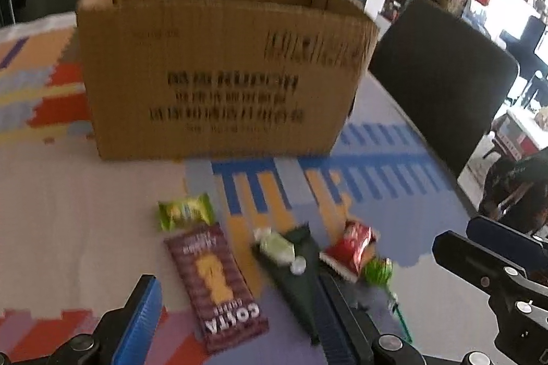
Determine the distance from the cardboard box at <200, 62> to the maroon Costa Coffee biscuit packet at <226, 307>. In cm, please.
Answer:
Approx. 17.3 centimeters.
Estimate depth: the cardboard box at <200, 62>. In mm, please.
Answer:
Approx. 217 millimeters.
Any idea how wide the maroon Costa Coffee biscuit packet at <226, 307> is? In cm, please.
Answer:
Approx. 4.0 centimeters.
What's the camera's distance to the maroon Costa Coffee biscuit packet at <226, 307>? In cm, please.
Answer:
Approx. 20.8 centimeters.
